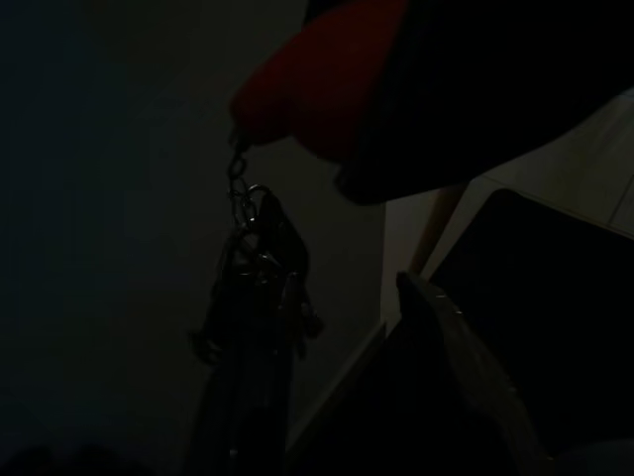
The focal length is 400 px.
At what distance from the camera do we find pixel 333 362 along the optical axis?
82.3 centimetres

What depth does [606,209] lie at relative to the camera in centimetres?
104.6

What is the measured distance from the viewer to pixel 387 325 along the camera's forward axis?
0.897 meters

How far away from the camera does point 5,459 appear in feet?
0.944

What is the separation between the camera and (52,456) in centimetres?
31.9

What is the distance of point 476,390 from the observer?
7.5 centimetres

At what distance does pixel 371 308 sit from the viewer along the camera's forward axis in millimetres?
854

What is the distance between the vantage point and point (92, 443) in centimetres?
34.9
